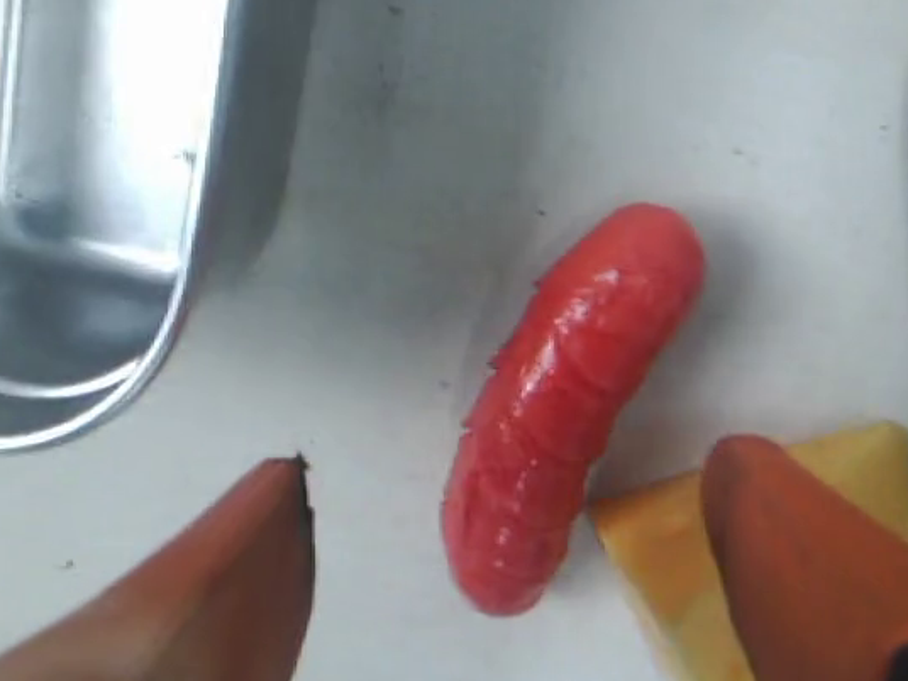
Prompt: If the left and right halves of the photo were swapped, would the dim red sausage end up in the right half?
Response: No.

Prompt: Which border of the image, left or right, is nearer to the cheese?
Response: Right.

Prompt: Swinging the camera left or right: which one points it more away from the cheese?
Response: Left.

